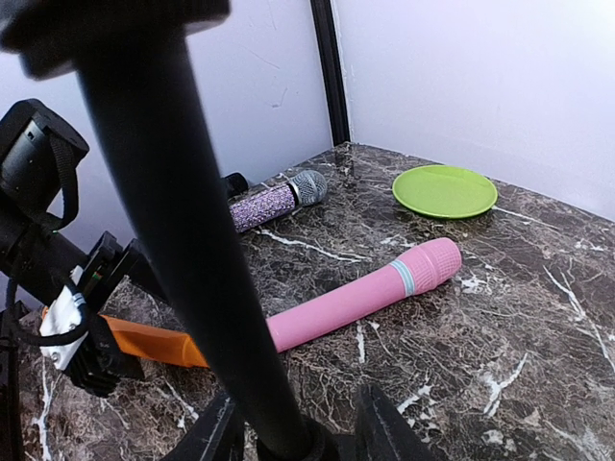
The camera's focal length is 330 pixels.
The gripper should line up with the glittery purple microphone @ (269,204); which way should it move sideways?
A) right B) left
B
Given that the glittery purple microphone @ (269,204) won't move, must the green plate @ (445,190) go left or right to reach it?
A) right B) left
B
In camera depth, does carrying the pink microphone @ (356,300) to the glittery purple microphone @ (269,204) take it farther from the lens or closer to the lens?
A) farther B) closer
A
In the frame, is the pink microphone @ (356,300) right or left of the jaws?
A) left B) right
B
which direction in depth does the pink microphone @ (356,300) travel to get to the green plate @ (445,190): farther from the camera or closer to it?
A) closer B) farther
B
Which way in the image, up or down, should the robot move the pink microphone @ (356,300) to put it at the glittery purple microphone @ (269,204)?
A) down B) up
B
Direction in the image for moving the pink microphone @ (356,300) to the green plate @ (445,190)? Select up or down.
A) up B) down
A
